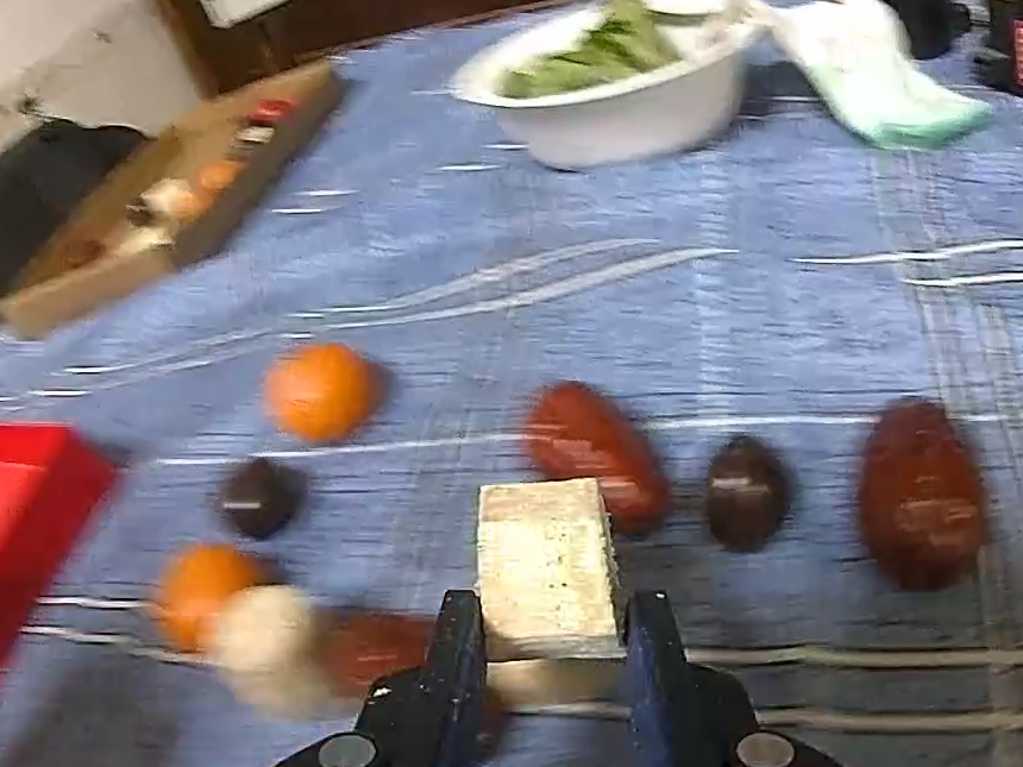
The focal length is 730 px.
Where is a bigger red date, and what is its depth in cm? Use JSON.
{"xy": [920, 495], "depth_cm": 13.7}
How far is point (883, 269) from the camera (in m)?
0.22
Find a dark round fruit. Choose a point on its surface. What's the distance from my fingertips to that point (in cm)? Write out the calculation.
Where the fingertips would meet: pixel (561, 621), depth: about 12.9 cm
Dark round fruit: pixel (747, 491), depth: about 16.0 cm
Forward = object depth - fingertip depth = 16.0 - 12.9 = 3.1 cm
Right of the fingertips: about 4.2 cm
Down from the fingertips: about -2.0 cm
Straight-line distance = sqrt(forward^2 + right^2 + down^2) = sqrt(3.1^2 + 4.2^2 + (-2.0)^2) = 5.6 cm
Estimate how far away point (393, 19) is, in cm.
87.5
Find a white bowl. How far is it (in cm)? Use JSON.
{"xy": [616, 96], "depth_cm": 27.8}
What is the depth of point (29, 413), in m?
0.37
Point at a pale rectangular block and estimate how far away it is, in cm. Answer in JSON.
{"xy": [547, 566], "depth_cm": 11.3}
